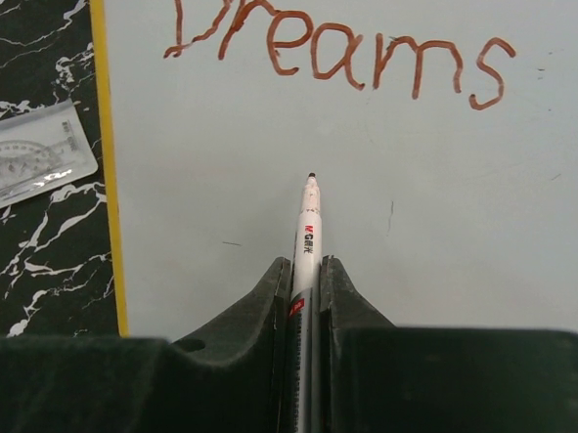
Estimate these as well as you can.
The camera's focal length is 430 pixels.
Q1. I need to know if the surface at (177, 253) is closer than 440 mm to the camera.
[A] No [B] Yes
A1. B

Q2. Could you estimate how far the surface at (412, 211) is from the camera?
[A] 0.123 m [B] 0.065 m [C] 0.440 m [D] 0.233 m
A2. D

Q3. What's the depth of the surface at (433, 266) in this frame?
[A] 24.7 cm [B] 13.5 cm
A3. A

